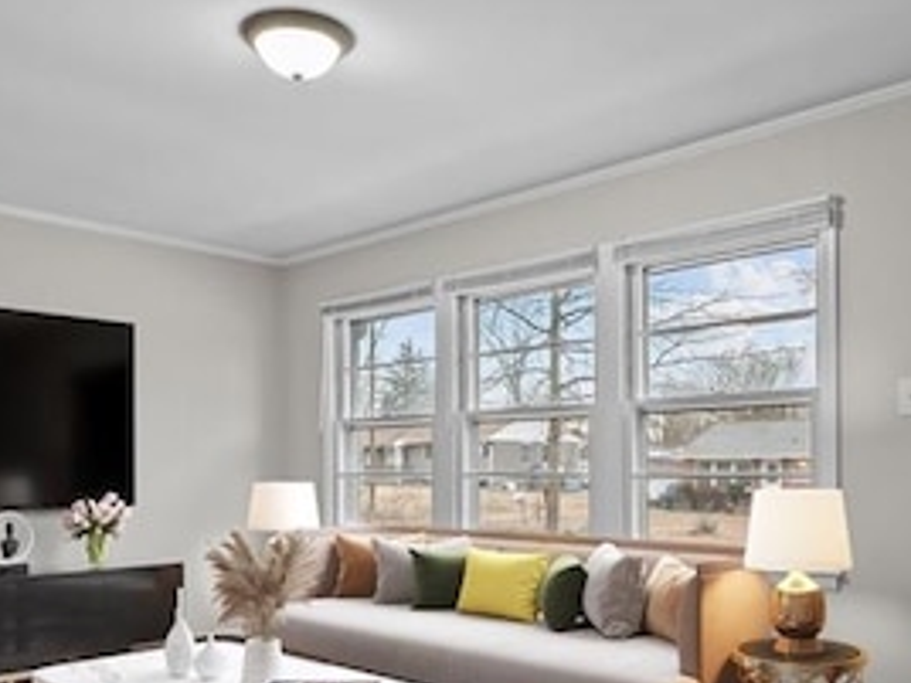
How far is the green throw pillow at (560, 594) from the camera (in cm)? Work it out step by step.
Endpoints: (563, 557), (561, 632)
Physical span ≈ 31.2 cm
Span in pixels = √((563 - 561)² + (632 - 557)²) = 75 px
Focal length ≈ 980 px
Distance from the camera = focal length · physical span / span in pixels = 980 · 31.2 / 75 = 407.7 cm
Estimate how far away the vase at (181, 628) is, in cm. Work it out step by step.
Endpoints: (177, 589), (183, 678)
Physical span ≈ 30.5 cm
Span in pixels = √((183 - 177)² + (678 - 589)²) = 89 px
Distance from the camera = focal length · physical span / span in pixels = 980 · 30.5 / 89 = 335.8 cm
